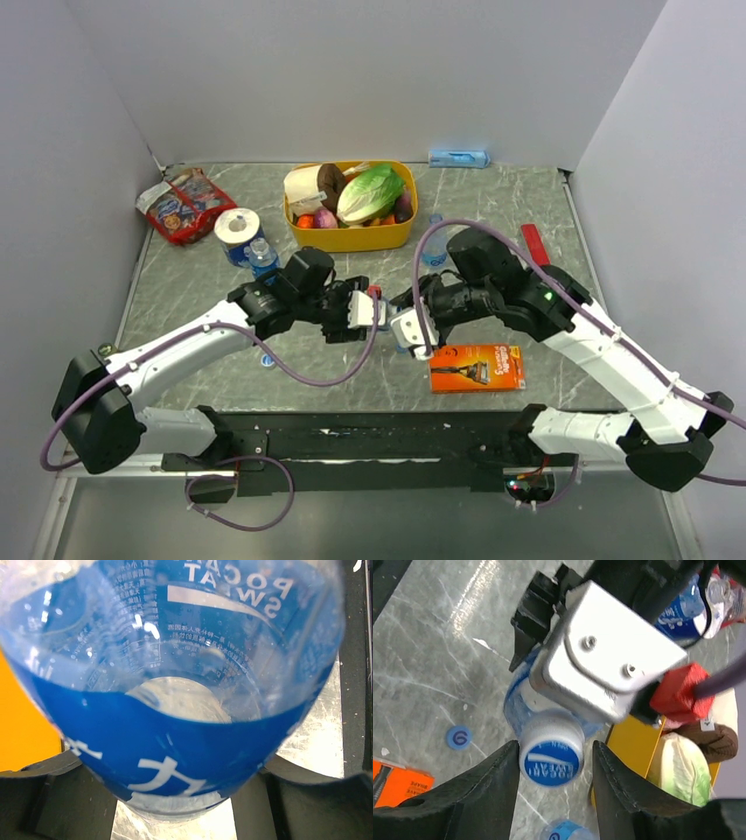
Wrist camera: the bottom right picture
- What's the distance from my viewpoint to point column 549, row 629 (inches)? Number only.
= 7.2
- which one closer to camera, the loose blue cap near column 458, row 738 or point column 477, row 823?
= point column 477, row 823
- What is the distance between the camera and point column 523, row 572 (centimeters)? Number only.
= 43.5
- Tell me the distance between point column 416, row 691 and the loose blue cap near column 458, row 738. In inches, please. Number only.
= 3.1
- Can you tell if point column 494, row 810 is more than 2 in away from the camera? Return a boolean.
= True
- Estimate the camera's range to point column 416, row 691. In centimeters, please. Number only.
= 36.7
